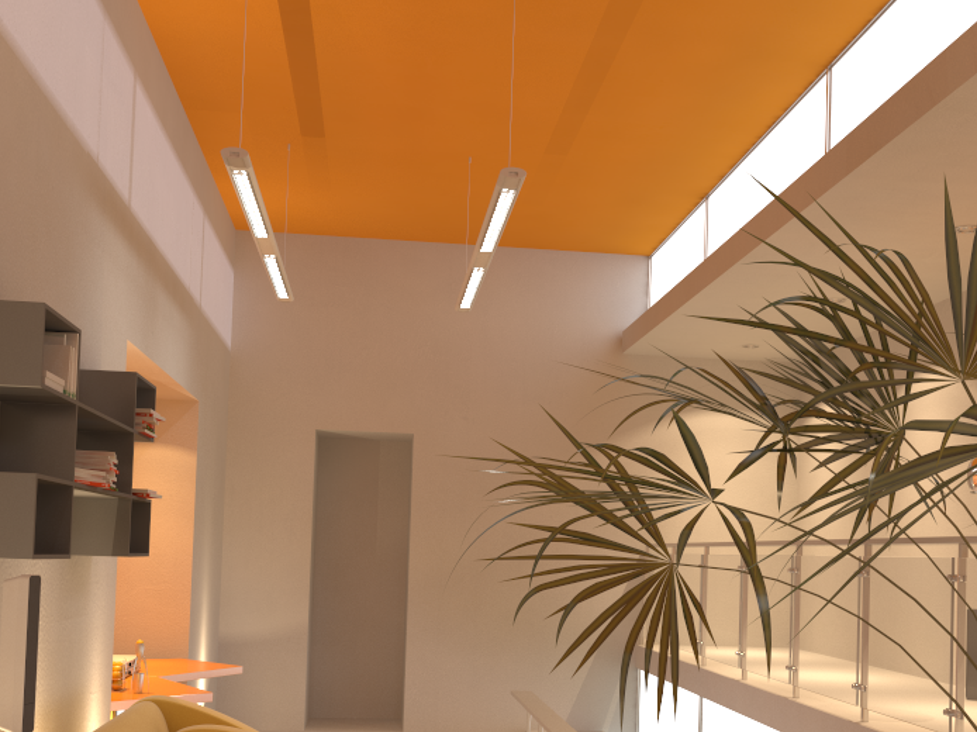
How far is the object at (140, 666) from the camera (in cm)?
674.1
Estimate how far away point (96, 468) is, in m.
4.864
